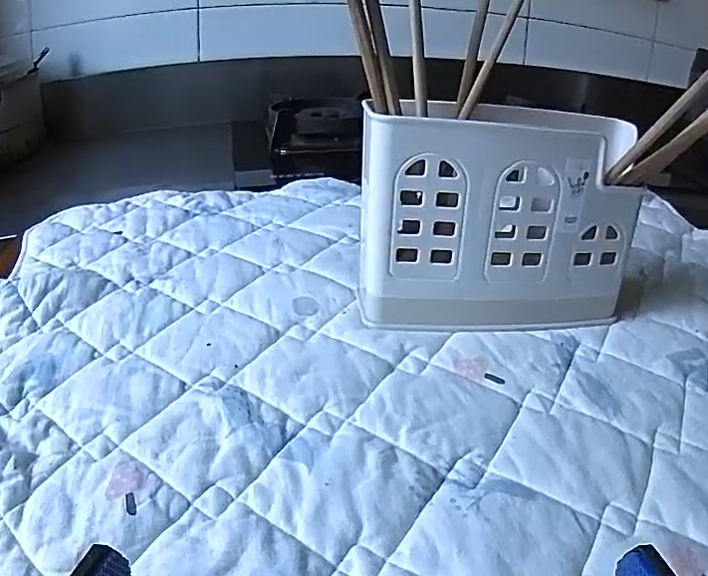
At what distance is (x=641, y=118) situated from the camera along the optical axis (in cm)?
128.0

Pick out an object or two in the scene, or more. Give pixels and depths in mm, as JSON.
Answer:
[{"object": "white utensil holder", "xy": [496, 229], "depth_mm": 385}, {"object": "white quilted cloth", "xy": [366, 493], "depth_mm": 276}]

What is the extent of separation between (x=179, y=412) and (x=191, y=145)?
72.6 cm

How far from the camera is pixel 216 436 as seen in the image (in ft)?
1.018

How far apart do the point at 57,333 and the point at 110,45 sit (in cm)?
85.2

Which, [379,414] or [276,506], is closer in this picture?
[276,506]

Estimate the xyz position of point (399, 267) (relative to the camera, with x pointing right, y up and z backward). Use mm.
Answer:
(29, 13, -397)

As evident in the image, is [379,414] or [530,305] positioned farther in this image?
[530,305]

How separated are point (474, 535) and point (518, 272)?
0.199 m

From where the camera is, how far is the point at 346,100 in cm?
104.3

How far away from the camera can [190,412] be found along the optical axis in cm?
32.9

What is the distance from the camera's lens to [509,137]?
0.356 m

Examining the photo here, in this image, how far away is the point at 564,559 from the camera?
238 mm

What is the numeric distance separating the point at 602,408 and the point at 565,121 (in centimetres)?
20.9

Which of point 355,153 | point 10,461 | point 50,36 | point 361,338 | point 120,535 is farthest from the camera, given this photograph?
point 50,36

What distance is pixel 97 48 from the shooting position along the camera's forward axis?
104.1 cm

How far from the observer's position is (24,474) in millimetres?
277

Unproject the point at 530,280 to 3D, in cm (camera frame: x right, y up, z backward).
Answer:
(11.8, 0.7, -40.4)
